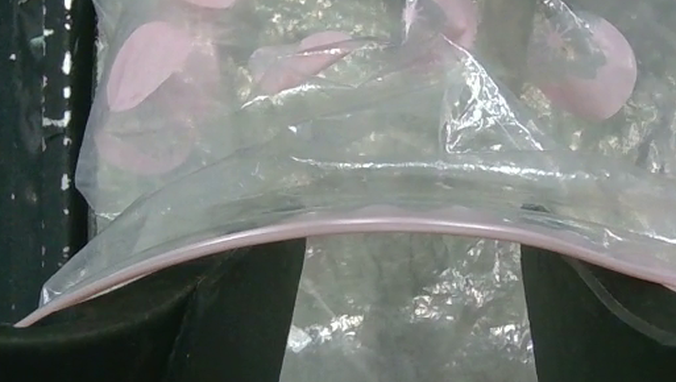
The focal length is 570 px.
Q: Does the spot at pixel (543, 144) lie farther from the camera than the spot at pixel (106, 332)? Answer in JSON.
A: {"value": true}
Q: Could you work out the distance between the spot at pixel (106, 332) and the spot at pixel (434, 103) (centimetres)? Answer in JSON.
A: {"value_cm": 13.9}
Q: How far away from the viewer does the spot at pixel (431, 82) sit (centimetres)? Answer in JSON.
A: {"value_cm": 19.0}
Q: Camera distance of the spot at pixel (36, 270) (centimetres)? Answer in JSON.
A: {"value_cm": 22.5}
